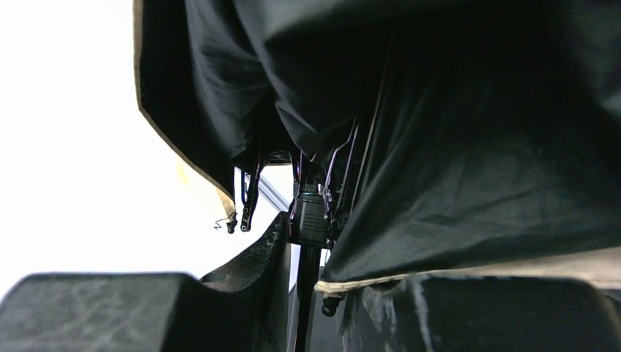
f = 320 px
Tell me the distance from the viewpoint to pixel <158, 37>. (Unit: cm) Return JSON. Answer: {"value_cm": 10.3}
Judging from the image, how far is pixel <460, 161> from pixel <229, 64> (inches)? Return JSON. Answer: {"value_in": 3.0}
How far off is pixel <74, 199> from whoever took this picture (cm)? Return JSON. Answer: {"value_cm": 57.5}
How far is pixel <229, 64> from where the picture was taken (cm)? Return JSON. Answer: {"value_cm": 9.8}
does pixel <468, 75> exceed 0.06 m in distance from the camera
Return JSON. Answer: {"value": true}
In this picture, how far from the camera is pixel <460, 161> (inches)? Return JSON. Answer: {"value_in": 3.7}
